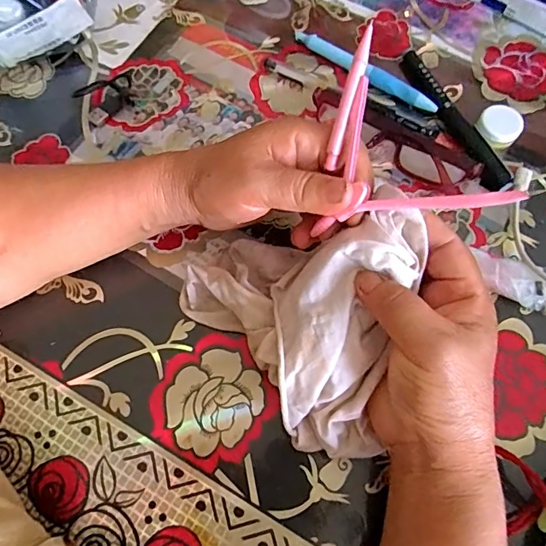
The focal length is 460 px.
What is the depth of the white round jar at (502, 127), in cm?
34.0
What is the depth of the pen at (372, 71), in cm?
36.4
